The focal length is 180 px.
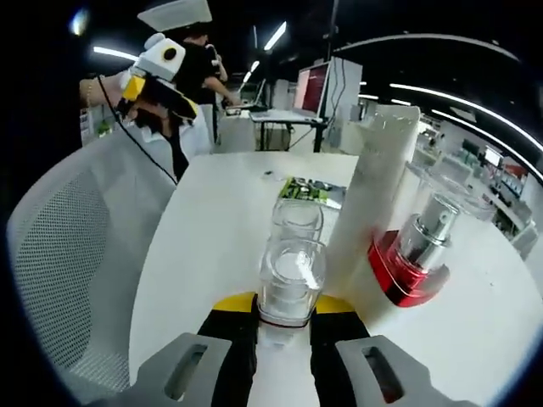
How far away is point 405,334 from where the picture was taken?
5.18 inches

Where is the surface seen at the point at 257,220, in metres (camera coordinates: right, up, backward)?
(-0.039, -0.014, -0.288)

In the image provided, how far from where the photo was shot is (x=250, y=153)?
59.1 centimetres

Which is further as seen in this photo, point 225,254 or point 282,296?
point 225,254

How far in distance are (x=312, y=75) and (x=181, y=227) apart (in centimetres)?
76.9

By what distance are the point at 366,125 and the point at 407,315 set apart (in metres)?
3.75

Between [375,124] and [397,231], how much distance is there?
0.06 metres

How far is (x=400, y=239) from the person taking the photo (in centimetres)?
6.2

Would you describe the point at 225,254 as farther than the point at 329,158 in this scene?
No

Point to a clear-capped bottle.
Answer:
[290,275]

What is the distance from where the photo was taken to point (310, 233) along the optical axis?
3.44 inches

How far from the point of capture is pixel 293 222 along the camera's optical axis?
9.3cm

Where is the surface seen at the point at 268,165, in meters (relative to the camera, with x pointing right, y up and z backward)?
(-0.039, 0.133, -0.504)

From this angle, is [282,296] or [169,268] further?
[169,268]

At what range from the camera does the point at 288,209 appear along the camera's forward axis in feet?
0.33

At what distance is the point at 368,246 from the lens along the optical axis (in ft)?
0.26

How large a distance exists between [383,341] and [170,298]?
7.94 inches

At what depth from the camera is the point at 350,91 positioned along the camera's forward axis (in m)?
3.70
